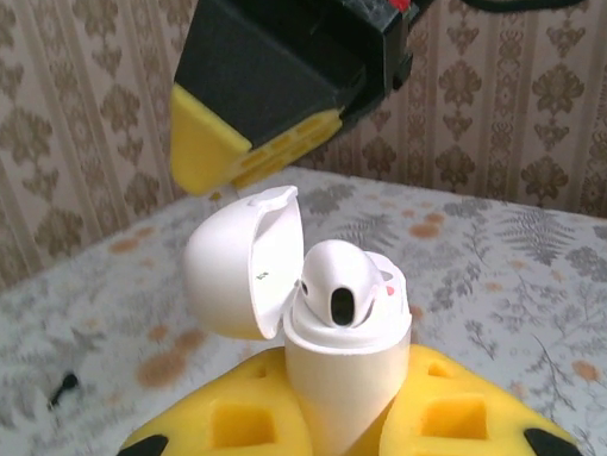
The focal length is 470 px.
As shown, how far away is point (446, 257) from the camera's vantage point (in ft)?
1.824

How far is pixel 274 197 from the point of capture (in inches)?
3.28

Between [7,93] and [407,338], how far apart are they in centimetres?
64.7

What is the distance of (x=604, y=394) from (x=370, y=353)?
0.392m

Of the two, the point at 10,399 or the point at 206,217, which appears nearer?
the point at 10,399

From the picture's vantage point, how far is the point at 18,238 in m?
0.617

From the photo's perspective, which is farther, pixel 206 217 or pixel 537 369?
pixel 206 217

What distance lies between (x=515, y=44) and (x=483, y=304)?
0.392 metres

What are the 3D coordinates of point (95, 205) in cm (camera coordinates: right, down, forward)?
(-30.3, -3.4, 69.8)

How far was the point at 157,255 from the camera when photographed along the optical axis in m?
0.623

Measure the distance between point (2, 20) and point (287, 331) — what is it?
645 mm

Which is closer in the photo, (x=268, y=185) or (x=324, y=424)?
(x=324, y=424)

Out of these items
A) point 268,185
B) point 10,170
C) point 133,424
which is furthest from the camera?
point 268,185

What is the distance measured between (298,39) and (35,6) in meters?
0.571

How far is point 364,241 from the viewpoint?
24.08 inches

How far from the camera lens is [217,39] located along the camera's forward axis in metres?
0.155

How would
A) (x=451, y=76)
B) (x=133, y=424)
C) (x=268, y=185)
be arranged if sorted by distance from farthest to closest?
(x=268, y=185) > (x=451, y=76) > (x=133, y=424)

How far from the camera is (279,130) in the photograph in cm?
15.2

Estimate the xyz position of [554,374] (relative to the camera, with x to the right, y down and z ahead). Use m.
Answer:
(0.214, 0.125, 0.384)

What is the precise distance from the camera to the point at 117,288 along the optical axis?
562mm

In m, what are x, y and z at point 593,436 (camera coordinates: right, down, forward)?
(0.213, 0.154, 0.330)

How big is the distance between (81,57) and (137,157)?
16.5 cm

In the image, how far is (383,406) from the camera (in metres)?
0.070
